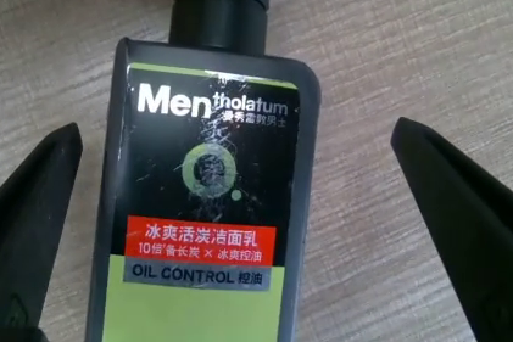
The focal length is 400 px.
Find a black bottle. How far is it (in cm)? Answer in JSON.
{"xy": [213, 113], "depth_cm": 10.8}
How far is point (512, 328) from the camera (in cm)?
7.6
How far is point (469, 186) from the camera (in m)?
0.09
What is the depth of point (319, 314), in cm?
16.9
